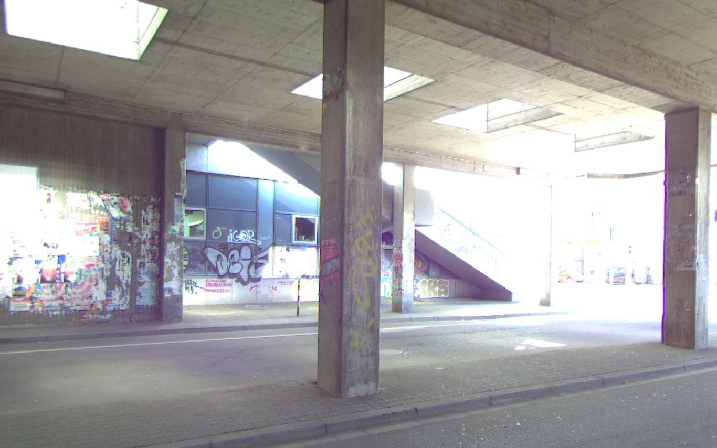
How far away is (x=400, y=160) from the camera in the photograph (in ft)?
52.9

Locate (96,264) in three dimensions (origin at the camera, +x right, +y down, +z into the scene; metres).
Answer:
(-5.92, 0.87, 11.45)

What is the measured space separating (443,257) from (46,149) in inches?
564

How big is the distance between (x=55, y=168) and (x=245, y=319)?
5239 millimetres

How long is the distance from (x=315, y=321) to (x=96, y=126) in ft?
28.9

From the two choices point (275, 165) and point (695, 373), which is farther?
point (275, 165)

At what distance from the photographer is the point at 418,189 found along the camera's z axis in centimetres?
1721

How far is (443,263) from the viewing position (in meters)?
21.3

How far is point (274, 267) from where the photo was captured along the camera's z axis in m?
17.6

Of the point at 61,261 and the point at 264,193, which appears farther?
the point at 264,193

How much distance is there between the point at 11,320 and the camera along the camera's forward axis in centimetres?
1046

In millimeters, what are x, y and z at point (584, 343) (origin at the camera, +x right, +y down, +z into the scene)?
(3911, 1991, 8967)

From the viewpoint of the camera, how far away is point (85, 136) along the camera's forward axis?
1148 centimetres

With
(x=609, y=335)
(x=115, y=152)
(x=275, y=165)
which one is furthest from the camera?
(x=275, y=165)

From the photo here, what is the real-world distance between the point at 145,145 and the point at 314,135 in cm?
803

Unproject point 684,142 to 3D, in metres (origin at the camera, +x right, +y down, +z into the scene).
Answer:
(5.66, -1.34, 9.30)

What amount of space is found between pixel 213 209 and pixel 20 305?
6773mm

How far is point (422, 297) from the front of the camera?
63.6 ft

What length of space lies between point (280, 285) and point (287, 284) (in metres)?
0.26

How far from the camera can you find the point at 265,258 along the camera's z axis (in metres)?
17.4

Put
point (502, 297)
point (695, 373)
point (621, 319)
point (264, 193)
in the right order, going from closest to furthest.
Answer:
point (695, 373) < point (621, 319) < point (264, 193) < point (502, 297)

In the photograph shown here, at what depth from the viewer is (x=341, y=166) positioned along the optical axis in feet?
17.2

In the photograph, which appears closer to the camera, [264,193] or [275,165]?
[275,165]
